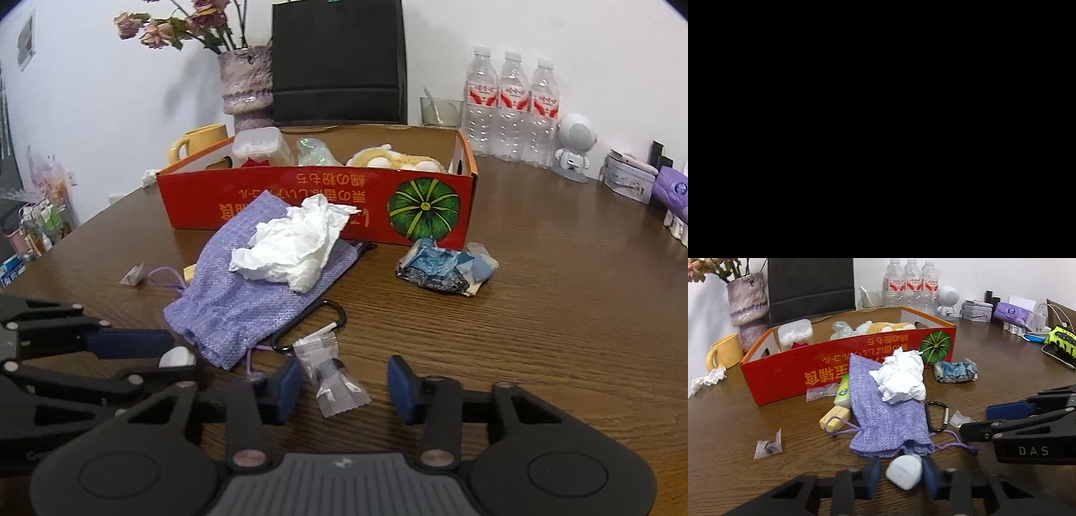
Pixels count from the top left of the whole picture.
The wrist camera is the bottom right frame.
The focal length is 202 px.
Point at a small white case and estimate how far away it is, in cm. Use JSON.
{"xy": [905, 471], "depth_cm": 14.8}
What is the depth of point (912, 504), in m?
0.146
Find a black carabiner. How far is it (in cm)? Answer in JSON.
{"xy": [937, 416], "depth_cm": 23.0}
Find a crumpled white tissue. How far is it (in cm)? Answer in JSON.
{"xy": [901, 376], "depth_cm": 21.2}
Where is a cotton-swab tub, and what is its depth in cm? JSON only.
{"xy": [795, 335], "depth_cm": 30.1}
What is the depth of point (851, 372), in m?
0.218
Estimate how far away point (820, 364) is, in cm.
25.1
